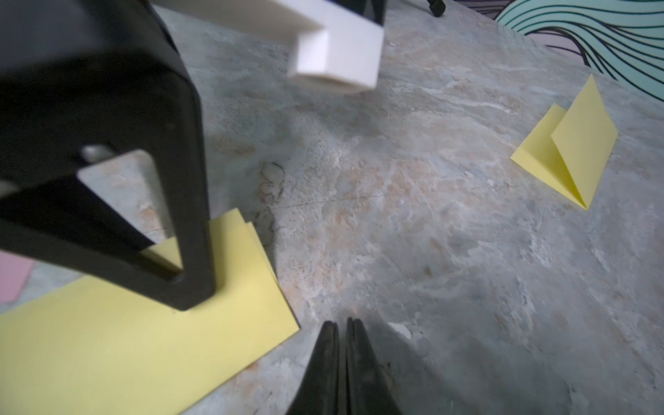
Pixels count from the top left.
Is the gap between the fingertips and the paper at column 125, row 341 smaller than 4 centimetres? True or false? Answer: false
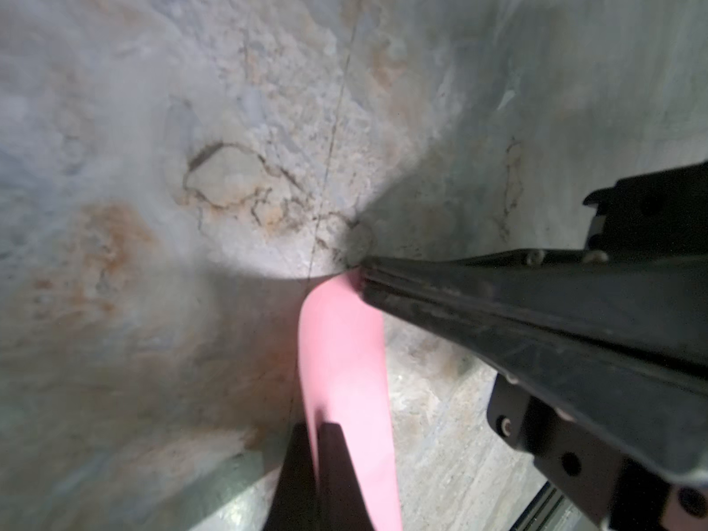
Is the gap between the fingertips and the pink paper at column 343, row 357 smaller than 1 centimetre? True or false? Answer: false
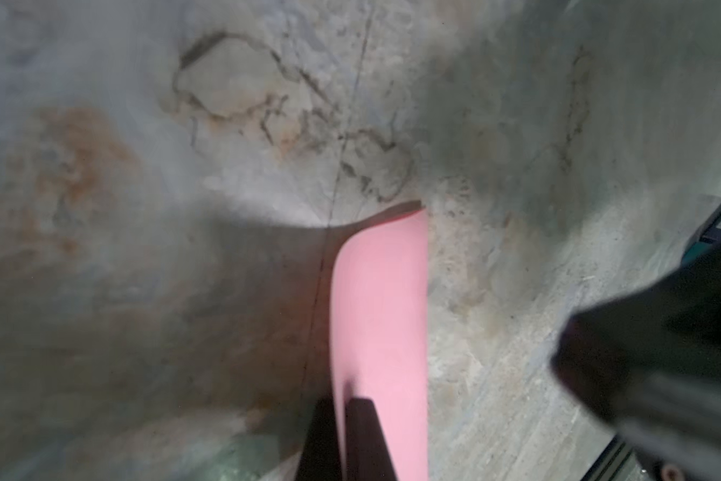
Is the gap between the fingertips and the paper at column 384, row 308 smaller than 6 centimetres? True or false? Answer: true
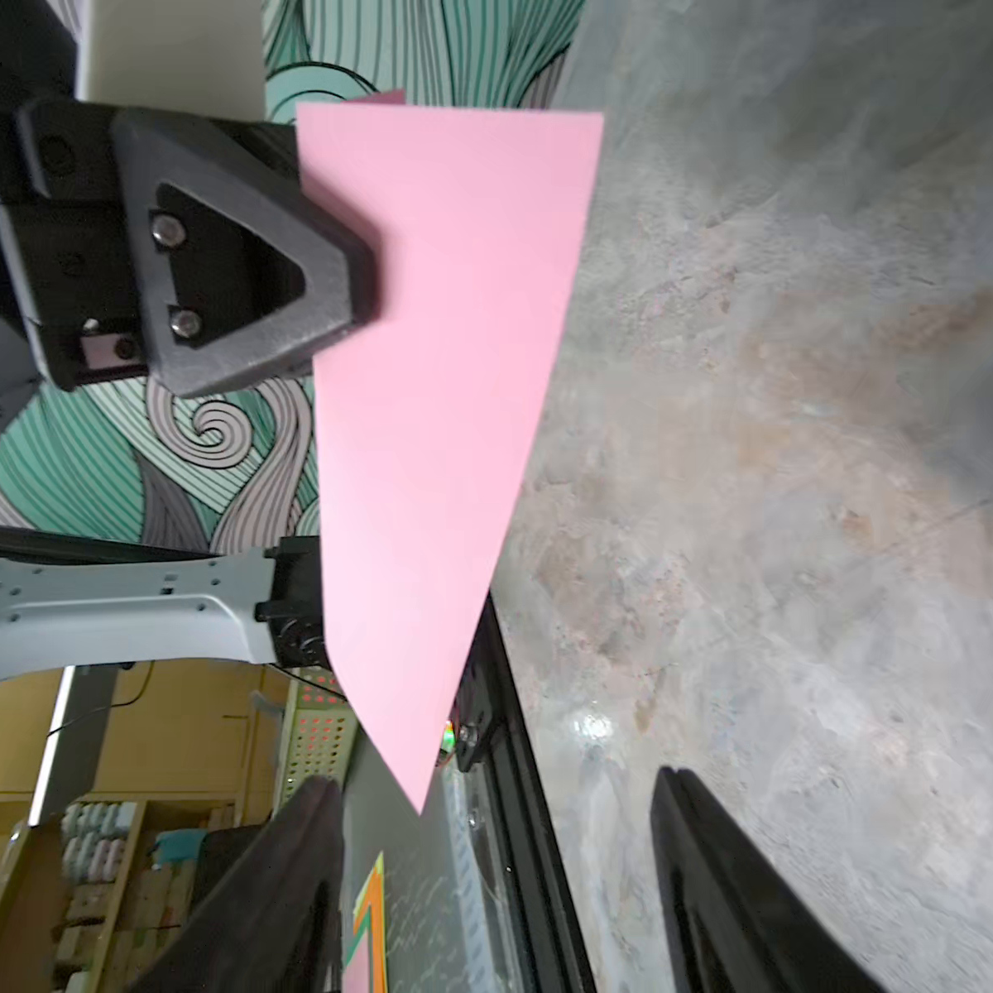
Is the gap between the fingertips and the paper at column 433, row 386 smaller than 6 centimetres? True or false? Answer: false
